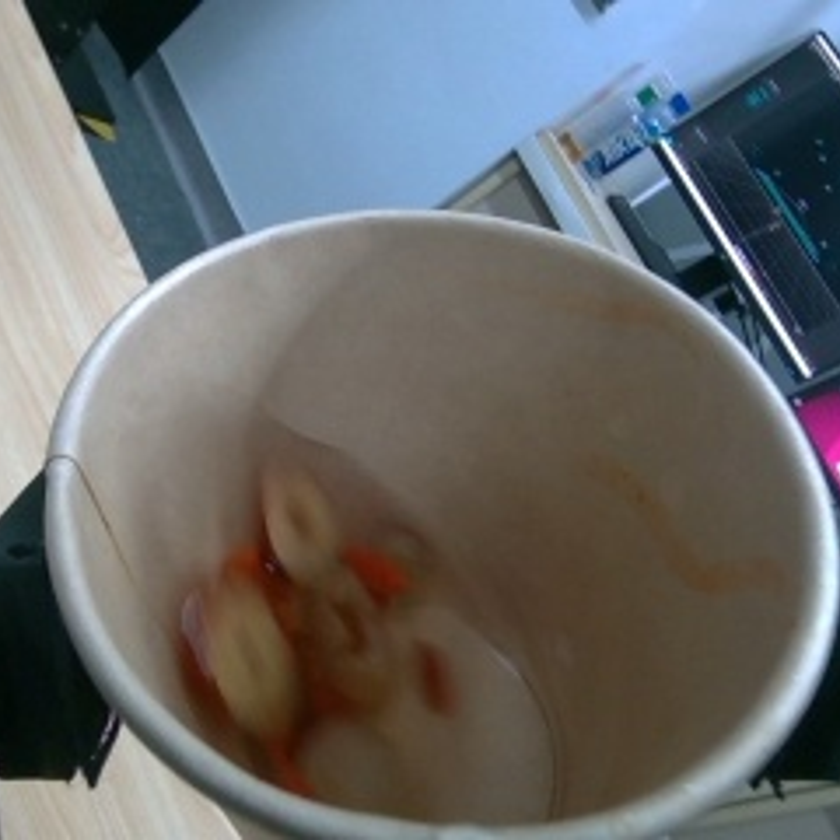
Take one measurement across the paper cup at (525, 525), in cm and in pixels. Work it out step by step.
Actual size ≈ 7.2 cm
Opposite edges: (47, 525), (831, 525)
Size in pixels = 831 − 47 = 784 px
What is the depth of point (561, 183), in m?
1.334
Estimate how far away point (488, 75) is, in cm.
138.4
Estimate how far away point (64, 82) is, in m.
1.580
